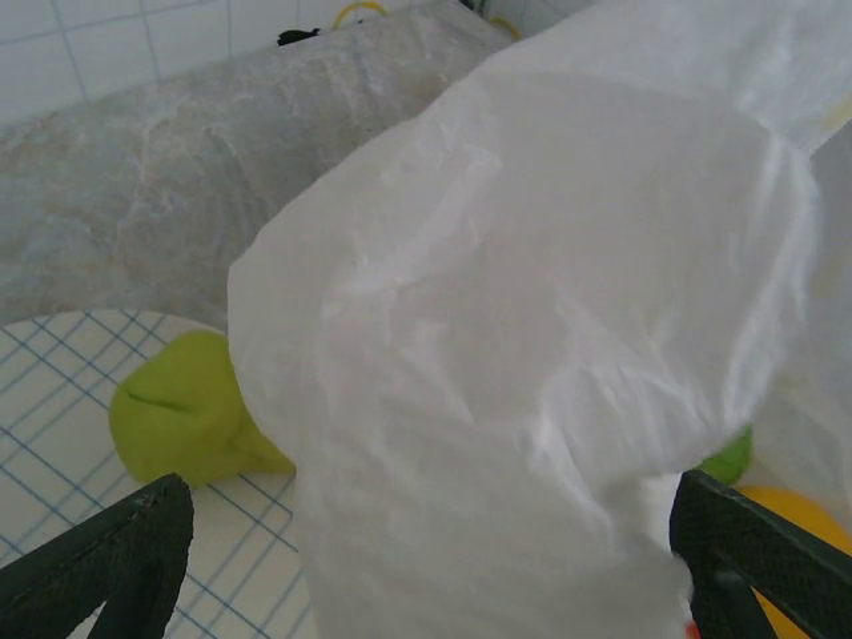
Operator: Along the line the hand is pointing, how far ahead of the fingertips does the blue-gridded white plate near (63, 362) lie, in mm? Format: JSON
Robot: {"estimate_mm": 167}
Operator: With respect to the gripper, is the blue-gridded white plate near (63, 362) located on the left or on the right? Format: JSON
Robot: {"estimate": "left"}
